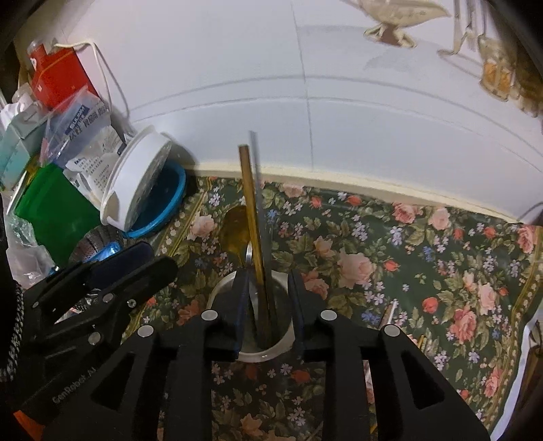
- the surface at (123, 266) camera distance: 4.8 inches.
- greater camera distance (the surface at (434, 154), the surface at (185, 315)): The surface at (185, 315).
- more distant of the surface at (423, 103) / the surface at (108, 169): The surface at (108, 169).
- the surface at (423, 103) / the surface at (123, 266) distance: 13.2 inches.
